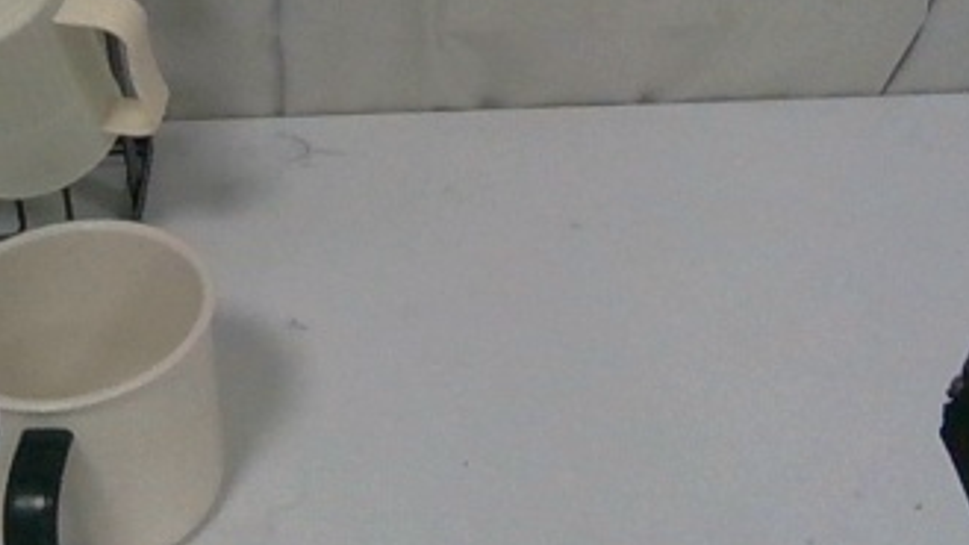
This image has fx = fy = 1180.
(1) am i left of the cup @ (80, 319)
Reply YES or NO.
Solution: NO
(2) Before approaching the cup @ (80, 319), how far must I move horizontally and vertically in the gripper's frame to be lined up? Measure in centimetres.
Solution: left by 10.2 centimeters / down by 21.6 centimeters
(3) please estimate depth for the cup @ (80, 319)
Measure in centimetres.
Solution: ~44.1 centimeters
